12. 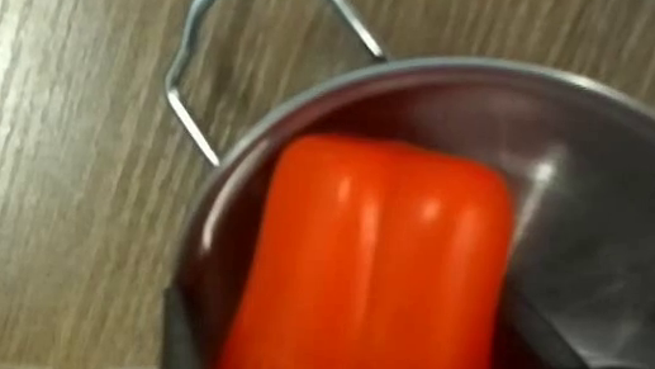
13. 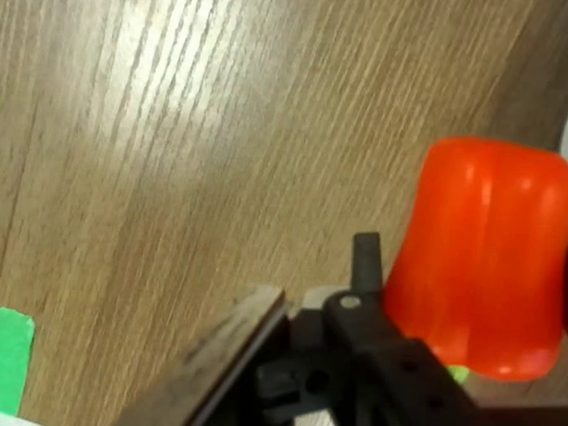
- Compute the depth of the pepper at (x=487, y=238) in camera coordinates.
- 14.2 centimetres
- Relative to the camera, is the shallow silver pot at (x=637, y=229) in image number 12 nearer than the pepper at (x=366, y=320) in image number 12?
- no
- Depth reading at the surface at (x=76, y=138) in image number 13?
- 25.7 centimetres
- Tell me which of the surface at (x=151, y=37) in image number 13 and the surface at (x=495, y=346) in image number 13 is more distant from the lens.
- the surface at (x=151, y=37) in image number 13
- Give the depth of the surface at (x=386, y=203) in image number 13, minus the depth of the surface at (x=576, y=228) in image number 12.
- 6.6 centimetres
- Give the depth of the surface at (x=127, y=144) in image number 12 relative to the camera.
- 18.5 centimetres
